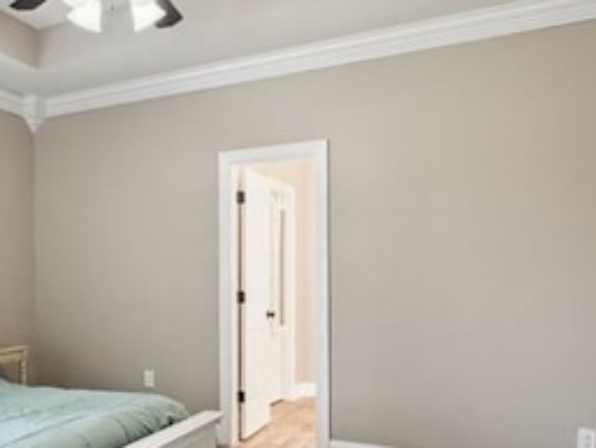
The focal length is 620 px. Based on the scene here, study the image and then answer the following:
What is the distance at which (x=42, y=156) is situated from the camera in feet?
16.2

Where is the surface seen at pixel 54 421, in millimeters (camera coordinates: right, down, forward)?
(-1045, 844, 2461)

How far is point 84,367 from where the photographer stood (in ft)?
15.3

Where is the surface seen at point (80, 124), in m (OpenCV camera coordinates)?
(-1.78, -0.81, 4.84)

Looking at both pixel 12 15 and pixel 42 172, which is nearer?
pixel 12 15

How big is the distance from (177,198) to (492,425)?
8.22 feet

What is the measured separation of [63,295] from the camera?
188 inches

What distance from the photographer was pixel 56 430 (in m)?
2.35

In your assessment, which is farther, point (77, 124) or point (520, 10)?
point (77, 124)

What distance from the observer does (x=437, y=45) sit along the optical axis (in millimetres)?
4008

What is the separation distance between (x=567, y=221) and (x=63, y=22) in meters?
3.37

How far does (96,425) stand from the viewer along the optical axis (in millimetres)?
2503

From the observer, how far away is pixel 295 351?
6.42 m

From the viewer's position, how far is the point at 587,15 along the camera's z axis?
3.77 m

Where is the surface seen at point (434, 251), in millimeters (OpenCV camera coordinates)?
(762, 180, 3949)

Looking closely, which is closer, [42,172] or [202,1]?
[202,1]

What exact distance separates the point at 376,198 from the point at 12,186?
112 inches

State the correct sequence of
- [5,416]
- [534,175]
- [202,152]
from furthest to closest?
[202,152] → [534,175] → [5,416]

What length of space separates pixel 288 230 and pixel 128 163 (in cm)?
204

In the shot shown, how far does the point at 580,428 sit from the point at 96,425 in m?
2.59

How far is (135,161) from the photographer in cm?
465

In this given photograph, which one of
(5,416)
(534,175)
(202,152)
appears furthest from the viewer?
(202,152)

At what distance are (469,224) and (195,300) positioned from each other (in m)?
1.87
